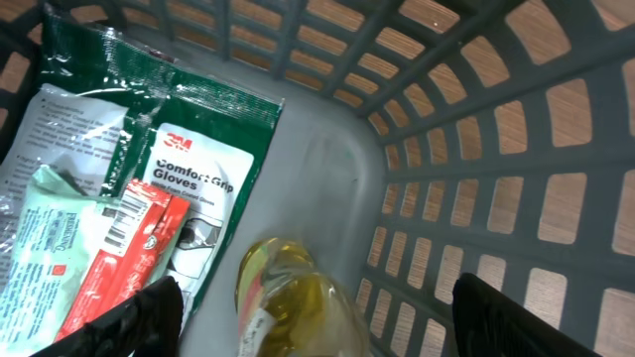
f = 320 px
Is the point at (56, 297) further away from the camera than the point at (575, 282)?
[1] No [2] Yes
2

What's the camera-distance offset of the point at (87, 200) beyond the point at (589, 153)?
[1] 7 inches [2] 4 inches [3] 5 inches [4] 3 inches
4

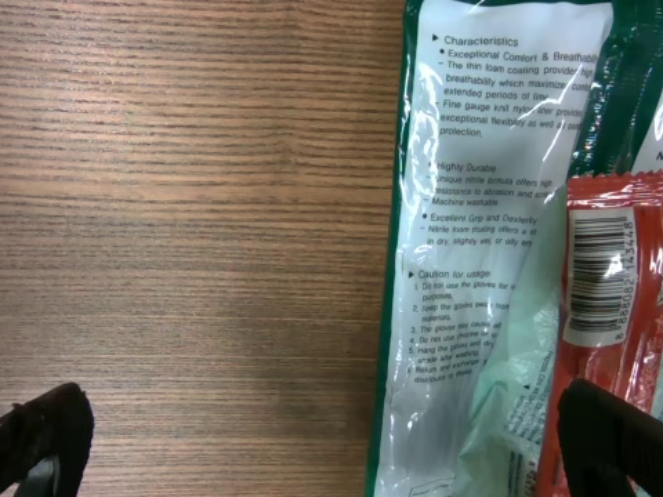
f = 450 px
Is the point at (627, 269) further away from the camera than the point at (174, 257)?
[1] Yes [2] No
2

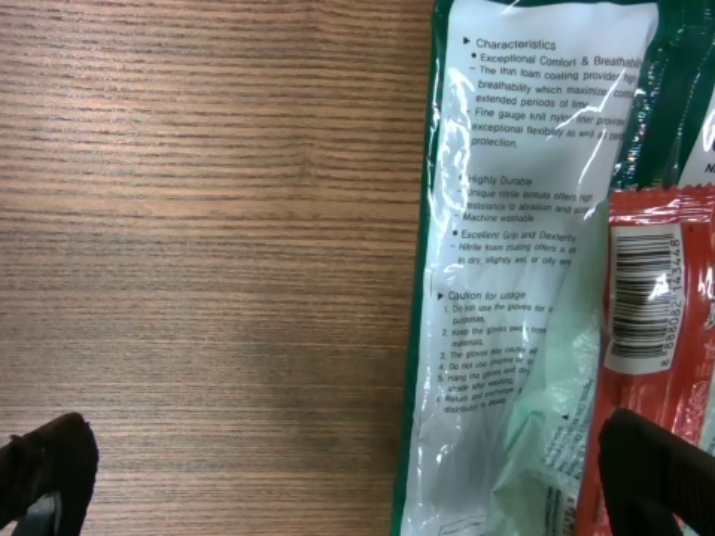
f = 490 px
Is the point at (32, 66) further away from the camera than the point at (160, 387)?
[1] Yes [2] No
2

